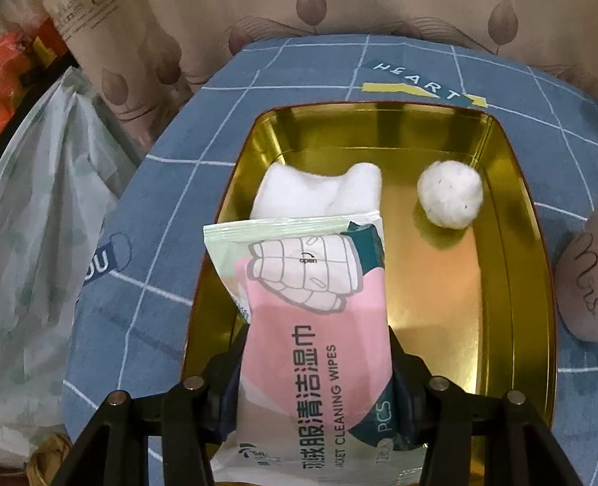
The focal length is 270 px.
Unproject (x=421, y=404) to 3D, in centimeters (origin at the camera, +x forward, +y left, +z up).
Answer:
(6.5, -3.6, -4.9)

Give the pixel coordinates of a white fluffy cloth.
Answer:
(321, 190)

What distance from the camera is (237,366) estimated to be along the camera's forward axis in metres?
0.088

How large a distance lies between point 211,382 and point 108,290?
191mm

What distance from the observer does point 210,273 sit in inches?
5.48

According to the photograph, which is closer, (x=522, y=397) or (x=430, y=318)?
(x=522, y=397)

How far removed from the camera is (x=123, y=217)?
23.0 centimetres

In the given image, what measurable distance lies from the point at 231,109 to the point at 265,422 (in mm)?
296

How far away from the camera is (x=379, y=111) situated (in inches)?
6.69

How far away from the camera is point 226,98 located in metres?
0.287

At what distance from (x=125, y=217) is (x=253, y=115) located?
0.167 meters

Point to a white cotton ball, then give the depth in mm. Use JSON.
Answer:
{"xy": [450, 199], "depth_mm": 140}

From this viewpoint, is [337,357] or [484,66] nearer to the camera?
[337,357]

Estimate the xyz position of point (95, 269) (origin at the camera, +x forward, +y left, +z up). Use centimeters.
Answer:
(20.8, 19.7, -2.2)

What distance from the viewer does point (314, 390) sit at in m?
0.084

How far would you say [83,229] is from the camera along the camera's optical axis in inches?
19.22

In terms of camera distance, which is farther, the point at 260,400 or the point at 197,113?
the point at 197,113

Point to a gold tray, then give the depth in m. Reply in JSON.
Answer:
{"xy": [521, 261], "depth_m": 0.113}

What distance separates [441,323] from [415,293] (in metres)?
0.024

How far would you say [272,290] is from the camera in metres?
0.106
